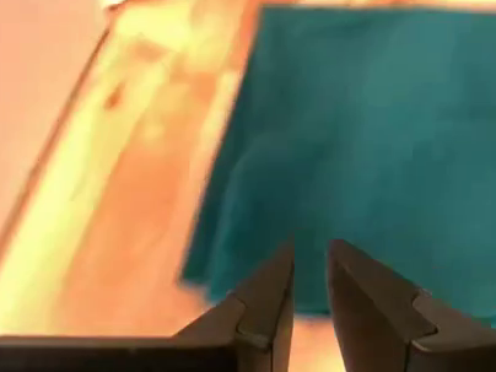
**Along the approach direction, how far must the gripper still advance to reach the teal cloth located at <410, 149>?
A: 6.2 in
B: 8.8 in
C: 12.7 in**
A

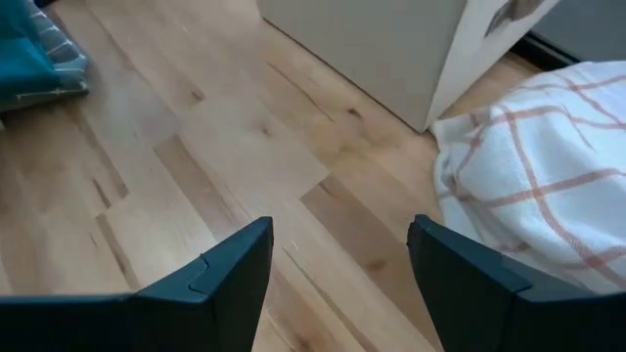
**Along the approach direction, how far must the gripper still advance to reach the teal cloth located at <29, 76>?
A: 10.7 in
B: 7.6 in**
A

